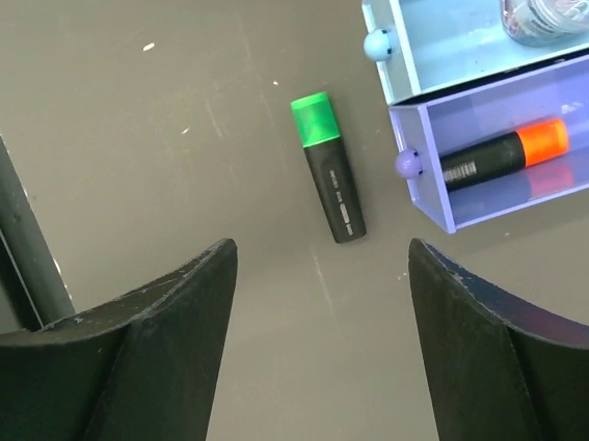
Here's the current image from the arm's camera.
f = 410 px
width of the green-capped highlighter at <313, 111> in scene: 27 mm
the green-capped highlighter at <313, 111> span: 104 mm
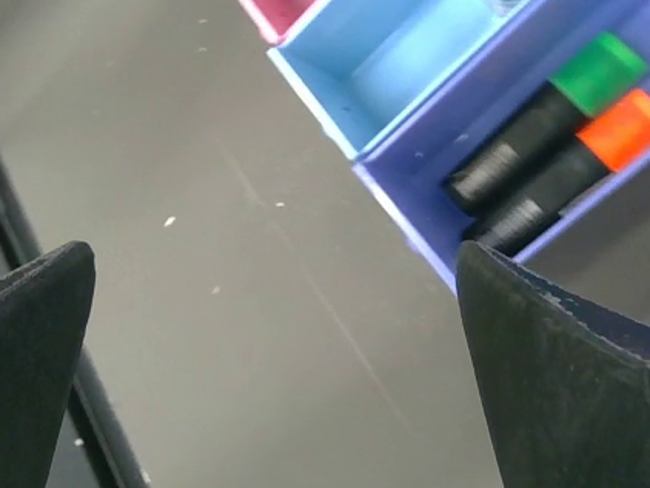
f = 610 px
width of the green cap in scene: 33 mm
